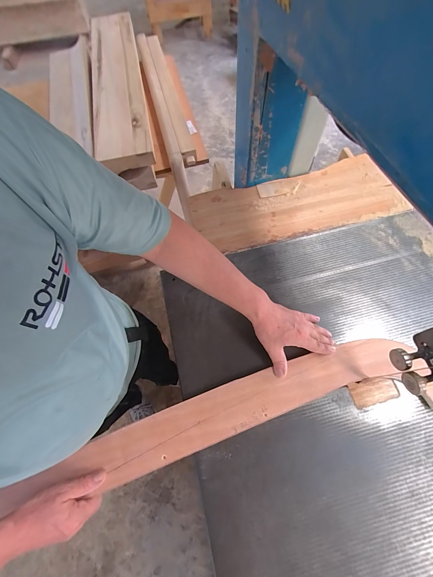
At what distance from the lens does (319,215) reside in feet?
2.048

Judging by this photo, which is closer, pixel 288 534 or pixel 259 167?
pixel 288 534

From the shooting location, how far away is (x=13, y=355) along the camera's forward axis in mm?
223

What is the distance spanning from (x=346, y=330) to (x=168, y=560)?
4.122 ft

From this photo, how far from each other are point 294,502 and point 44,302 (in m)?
0.465

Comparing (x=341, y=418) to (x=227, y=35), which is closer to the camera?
(x=341, y=418)

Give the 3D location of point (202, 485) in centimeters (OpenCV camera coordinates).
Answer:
(-2.3, 32.4, 42.1)

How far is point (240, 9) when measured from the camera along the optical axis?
1.291ft

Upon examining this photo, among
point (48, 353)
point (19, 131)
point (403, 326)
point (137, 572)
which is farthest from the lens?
point (137, 572)

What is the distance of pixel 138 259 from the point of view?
4.753 ft

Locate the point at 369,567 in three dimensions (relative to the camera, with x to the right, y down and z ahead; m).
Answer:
(0.224, 0.409, 0.376)

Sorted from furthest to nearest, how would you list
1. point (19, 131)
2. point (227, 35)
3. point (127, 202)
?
point (227, 35) → point (127, 202) → point (19, 131)

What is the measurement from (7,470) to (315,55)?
0.562m

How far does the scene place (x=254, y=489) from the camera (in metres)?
0.415

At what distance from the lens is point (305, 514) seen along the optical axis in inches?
15.80

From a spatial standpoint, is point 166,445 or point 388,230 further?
point 388,230

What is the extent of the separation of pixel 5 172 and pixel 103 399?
1.013 feet

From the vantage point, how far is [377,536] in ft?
1.278

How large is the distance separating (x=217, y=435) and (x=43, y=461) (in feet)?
0.816

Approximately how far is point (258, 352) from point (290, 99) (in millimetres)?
482

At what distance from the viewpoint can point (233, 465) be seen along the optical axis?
42.9 cm

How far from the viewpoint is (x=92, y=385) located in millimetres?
346

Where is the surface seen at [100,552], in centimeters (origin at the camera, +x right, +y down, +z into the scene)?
(-48.8, 111.0, 108.0)
